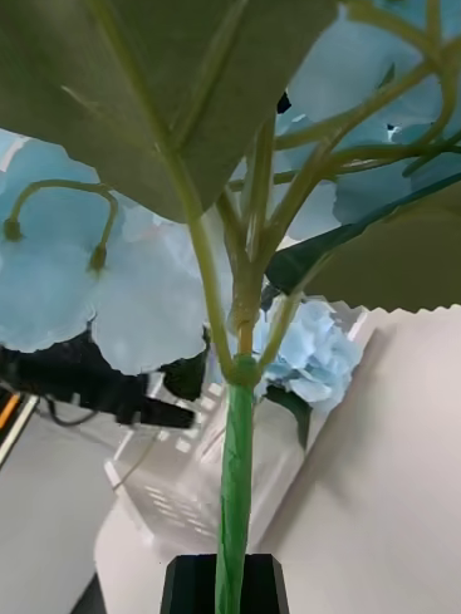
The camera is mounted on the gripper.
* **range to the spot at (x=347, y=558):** 44 centimeters
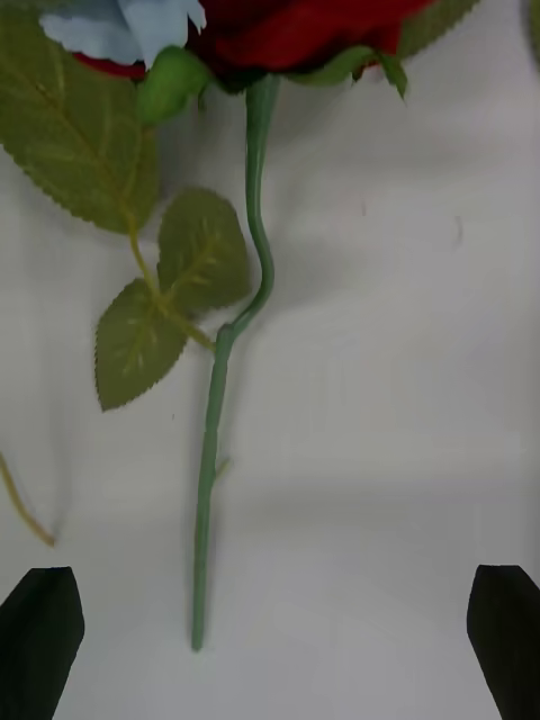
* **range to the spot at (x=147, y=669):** 23 centimeters
